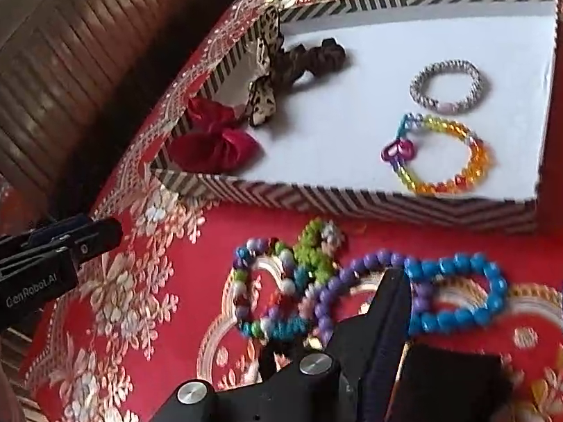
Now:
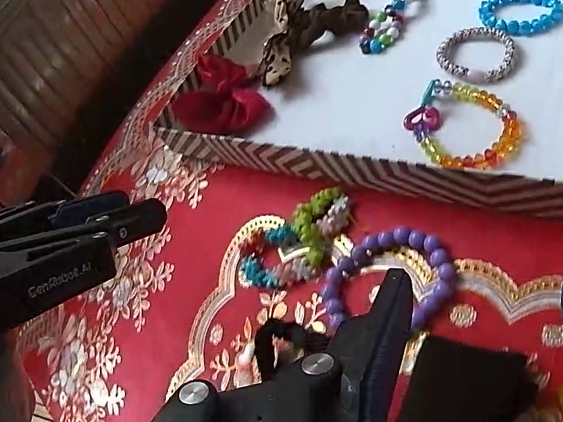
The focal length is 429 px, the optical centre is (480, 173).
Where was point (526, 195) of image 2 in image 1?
[492, 215]
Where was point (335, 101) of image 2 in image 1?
[318, 138]
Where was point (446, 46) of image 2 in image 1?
[418, 80]
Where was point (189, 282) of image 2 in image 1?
[193, 312]
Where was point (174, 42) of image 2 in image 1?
[161, 84]
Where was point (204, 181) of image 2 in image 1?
[201, 218]
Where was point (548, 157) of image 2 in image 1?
[511, 179]
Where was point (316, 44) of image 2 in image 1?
[298, 84]
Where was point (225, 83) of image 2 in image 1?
[215, 125]
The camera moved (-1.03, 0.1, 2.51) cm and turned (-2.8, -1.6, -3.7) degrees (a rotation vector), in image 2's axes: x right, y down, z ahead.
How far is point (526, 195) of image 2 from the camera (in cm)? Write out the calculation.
Match in image 1: (492, 215)
Lens distortion: small
Without the rotation = (492, 215) rotated by (2.8, 1.6, 3.7) degrees = (502, 195)
Parallax in x = 502 - 526 = -24 px
Pixels from centre = 502 - 480 = 22 px
Depth = (focal length · move right - pixels from centre · move ahead) / parallax = (429 · (-1.03) - 22 · 2.51) / (-24) = (-441.87 - 55.22) / (-24) = -497.09 / (-24) = 20.7 cm
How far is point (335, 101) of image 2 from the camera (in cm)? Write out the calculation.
Match in image 1: (318, 138)
Lens distortion: too large to triangulate
Depth by eye ≈ 30.0 cm
